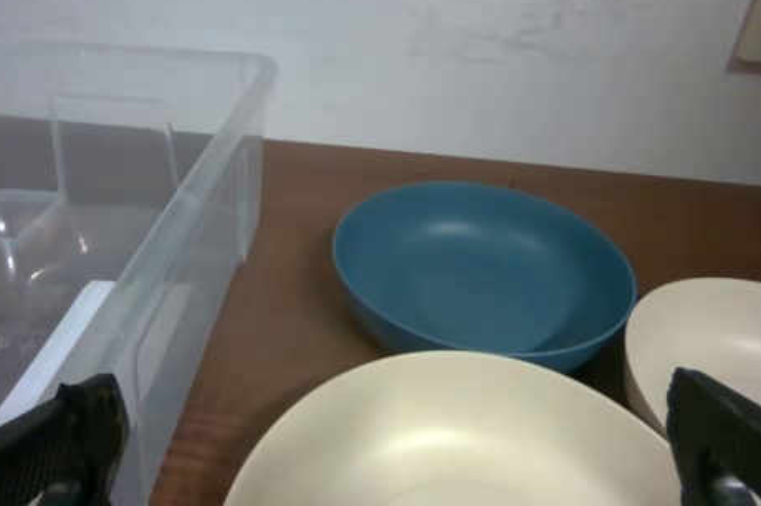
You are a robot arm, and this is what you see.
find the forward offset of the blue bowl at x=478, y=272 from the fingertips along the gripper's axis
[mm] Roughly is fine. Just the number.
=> 291
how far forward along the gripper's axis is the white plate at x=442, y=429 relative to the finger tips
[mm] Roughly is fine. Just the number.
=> 135
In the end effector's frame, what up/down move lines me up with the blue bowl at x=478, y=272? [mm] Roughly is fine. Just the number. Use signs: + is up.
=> -150
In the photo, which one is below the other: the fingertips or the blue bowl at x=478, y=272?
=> the fingertips
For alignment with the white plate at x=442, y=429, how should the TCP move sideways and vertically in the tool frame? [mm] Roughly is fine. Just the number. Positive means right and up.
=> +30, -152
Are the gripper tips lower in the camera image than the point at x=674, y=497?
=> no
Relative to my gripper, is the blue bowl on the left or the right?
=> right
